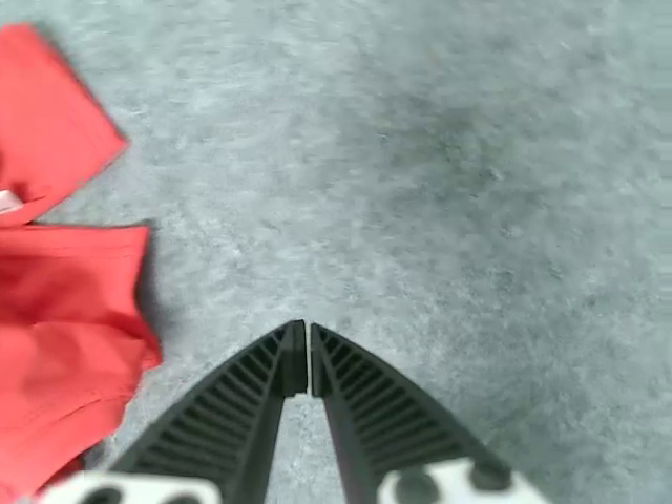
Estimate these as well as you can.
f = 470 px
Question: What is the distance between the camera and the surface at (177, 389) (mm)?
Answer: 273 mm

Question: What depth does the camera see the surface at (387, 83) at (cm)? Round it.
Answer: 26 cm

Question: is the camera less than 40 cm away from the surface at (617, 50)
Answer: yes

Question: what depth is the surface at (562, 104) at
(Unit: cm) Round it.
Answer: 25 cm

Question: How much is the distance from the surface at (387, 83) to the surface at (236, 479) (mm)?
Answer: 226 mm

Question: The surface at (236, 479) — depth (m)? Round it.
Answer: 0.08 m

